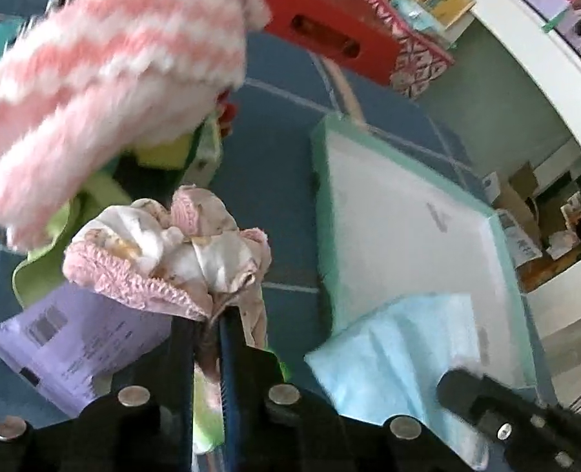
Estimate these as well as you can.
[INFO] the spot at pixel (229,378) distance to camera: 89 millimeters.
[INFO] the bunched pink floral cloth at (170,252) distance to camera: 113 millimeters.
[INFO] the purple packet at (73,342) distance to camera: 145 millimeters.
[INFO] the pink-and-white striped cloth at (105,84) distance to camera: 110 millimeters.
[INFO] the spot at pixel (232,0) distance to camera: 161 millimeters.
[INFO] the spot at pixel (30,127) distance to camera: 101 millimeters.
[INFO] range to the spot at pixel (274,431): 74 millimeters.
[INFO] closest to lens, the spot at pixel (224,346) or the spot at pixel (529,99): The spot at pixel (224,346).
